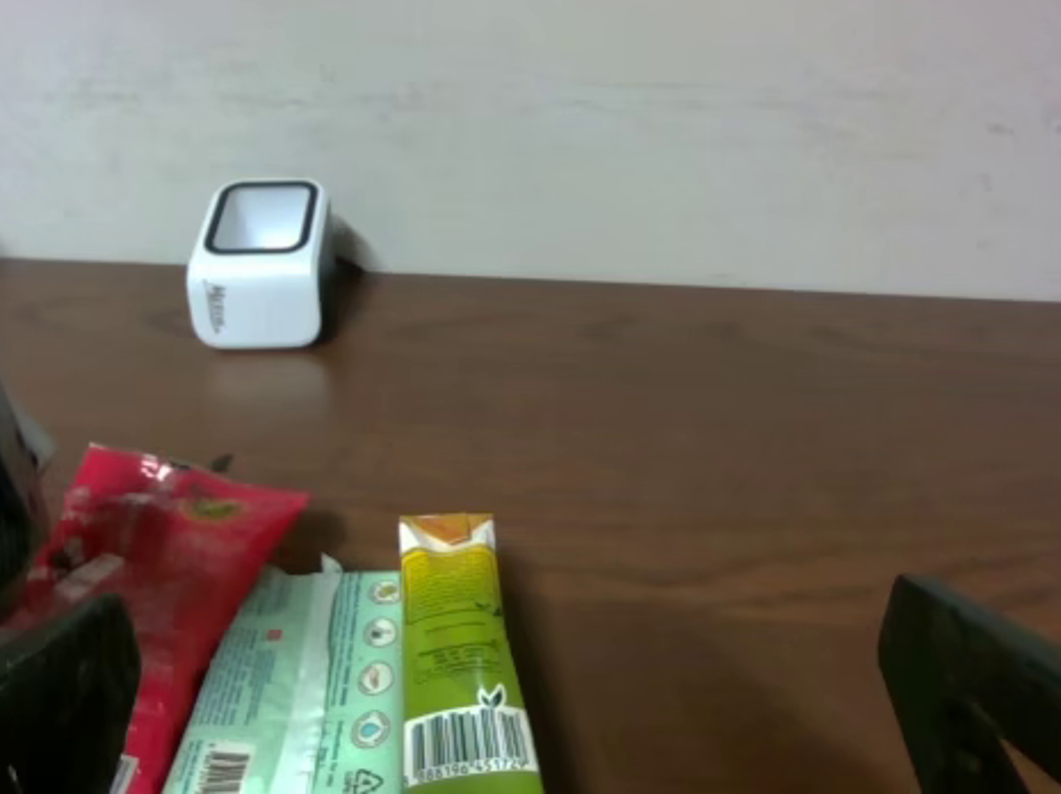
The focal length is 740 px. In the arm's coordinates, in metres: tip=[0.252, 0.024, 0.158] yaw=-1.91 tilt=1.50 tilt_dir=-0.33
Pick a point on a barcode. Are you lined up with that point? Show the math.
Barcode: at (464, 740)
Spot straight below the gripper: below the image
Offset right in the image ≈ -0.011 m
Offset up in the image ≈ 0.062 m
Image right, in the arm's axes = (cos(yaw), sin(yaw)) = (cos(-1.91), sin(-1.91)) = (-0.333, -0.943)
Image up, in the arm's axes = (-sin(yaw), cos(yaw)) = (0.943, -0.333)
Move = offset right * image right + offset up * image up = -0.011 * (-0.333, -0.943) + 0.062 * (0.943, -0.333) = (0.062, -0.010) m
New position = tip + move = (0.252, 0.024) + (0.062, -0.010) = (0.314, 0.014) m
Distance to move = sqrt(0.062^2 + (-0.010)^2) = 0.063 m
Lined up (within 0.02 m)? 0.063 >= 0.02, so no
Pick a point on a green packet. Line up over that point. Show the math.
Green packet: at (256, 726)
Spot straight below the gripper: below the image
Offset right in the image ≈ -0.083 m
Offset up in the image ≈ 0.092 m
Image right, in the arm's axes = (cos(yaw), sin(yaw)) = (cos(-1.91), sin(-1.91)) = (-0.333, -0.943)
Image up, in the arm's axes = (-sin(yaw), cos(yaw)) = (0.943, -0.333)
Move = offset right * image right + offset up * image up = -0.083 * (-0.333, -0.943) + 0.092 * (0.943, -0.333) = (0.114, 0.048) m
New position = tip + move = (0.252, 0.024) + (0.114, 0.048) = (0.366, 0.072) m
Distance to move = sqrt(0.114^2 + 0.048^2) = 0.124 m
Lined up before the move (within 0.02 m)? 0.124 >= 0.02, so no
